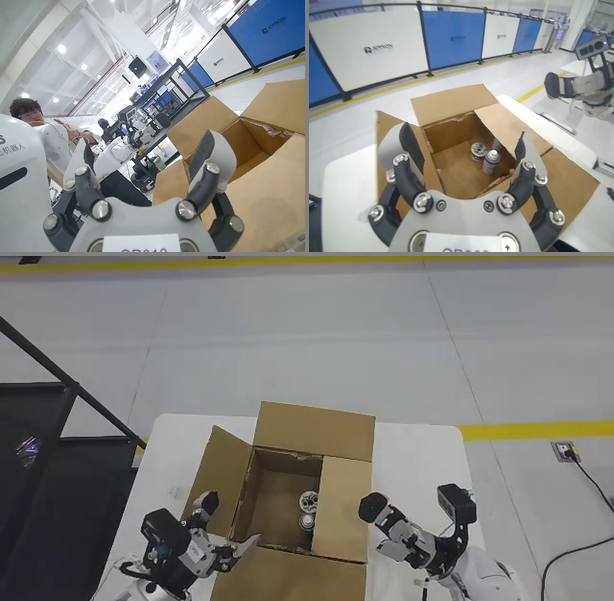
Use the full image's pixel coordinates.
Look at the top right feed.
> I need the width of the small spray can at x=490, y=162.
Around 0.043 m
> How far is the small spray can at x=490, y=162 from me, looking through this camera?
Around 0.331 m
